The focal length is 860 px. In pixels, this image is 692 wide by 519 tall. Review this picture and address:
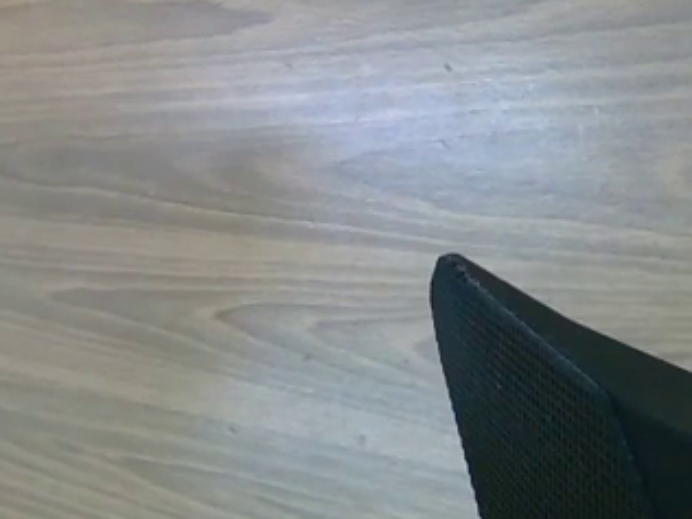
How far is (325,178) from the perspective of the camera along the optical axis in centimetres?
35.2

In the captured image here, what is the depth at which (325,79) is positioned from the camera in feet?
1.147

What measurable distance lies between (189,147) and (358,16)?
0.314 feet

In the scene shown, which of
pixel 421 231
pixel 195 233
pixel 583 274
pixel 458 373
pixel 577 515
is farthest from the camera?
pixel 195 233

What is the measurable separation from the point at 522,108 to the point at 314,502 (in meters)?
0.175

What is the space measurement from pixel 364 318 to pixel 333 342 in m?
0.017

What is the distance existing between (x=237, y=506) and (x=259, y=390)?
5.1cm

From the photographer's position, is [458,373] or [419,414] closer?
[458,373]

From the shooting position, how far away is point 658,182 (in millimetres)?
302

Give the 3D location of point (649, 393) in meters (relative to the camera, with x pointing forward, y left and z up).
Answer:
(0.094, -0.030, -0.013)

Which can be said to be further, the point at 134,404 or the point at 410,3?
the point at 134,404

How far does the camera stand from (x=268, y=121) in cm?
36.2

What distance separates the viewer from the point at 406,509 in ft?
1.130

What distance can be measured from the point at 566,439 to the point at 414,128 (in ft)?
0.802

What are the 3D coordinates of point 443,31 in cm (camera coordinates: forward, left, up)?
(32.9, -3.7, 8.7)

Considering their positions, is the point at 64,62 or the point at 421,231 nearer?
the point at 421,231

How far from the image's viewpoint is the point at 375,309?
34.5 cm

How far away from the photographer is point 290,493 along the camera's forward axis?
36.5 cm

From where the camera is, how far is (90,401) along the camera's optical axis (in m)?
0.408

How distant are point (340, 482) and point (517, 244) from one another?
11.8cm

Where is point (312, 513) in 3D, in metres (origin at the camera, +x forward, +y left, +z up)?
(0.361, 0.015, -0.102)

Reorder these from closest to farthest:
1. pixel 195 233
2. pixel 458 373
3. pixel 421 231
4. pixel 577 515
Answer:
pixel 577 515
pixel 458 373
pixel 421 231
pixel 195 233

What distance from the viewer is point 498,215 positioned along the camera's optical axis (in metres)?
0.324
